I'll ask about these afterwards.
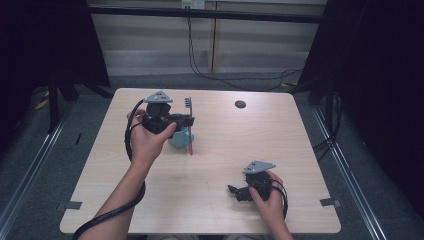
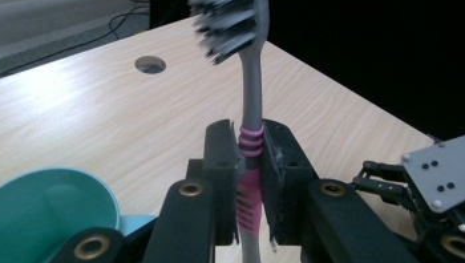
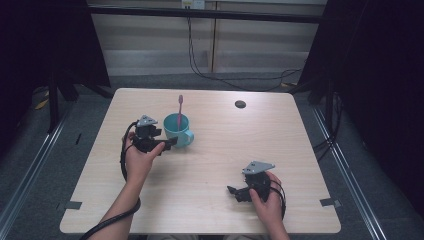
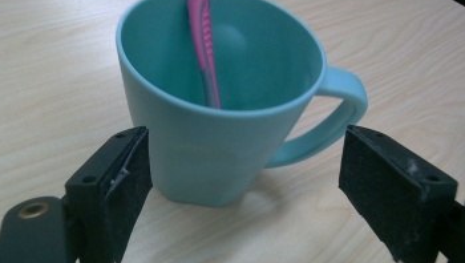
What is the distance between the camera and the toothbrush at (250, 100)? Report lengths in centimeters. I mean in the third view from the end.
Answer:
9.6 cm.
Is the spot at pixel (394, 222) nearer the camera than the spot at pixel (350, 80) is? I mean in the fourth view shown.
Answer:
Yes.
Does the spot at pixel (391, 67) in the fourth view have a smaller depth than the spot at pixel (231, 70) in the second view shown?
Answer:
Yes.
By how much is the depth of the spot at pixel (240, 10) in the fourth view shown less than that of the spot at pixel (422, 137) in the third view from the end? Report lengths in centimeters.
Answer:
34.5 cm.
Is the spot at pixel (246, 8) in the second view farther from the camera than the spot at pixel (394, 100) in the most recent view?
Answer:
No.
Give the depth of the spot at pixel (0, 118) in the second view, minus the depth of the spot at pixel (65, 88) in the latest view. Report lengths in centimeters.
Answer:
11.3 cm.
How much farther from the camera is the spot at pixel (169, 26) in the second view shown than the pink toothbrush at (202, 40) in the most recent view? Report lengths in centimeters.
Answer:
40.4 cm.
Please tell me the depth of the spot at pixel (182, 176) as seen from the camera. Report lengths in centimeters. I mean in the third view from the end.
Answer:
33.6 cm.
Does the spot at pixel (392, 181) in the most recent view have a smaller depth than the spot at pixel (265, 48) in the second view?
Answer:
Yes.
